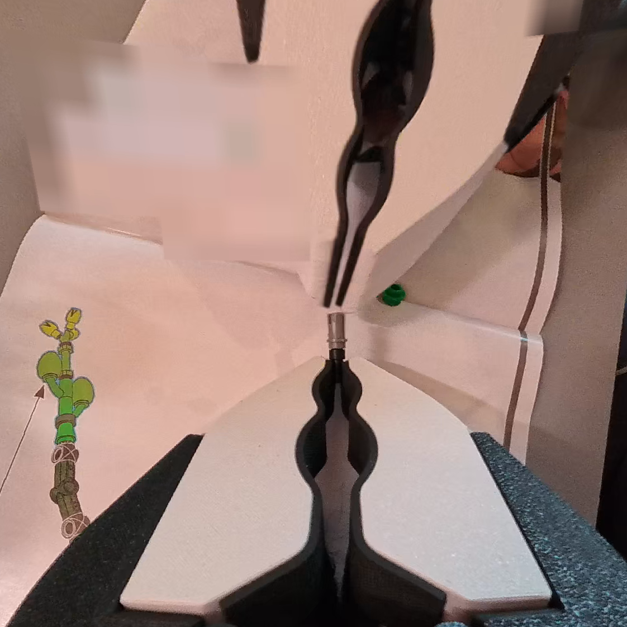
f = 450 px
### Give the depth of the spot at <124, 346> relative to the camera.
150mm.

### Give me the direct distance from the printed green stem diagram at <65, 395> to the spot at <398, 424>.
108mm.

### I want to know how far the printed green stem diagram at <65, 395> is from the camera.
142mm.

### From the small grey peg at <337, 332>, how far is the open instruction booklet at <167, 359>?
56mm.

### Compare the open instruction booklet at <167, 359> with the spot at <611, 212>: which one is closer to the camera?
The open instruction booklet at <167, 359>.

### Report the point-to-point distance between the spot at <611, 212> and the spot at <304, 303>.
124mm.

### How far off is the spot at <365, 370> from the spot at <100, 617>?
77mm.

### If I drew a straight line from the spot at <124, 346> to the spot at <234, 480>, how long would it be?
85mm.

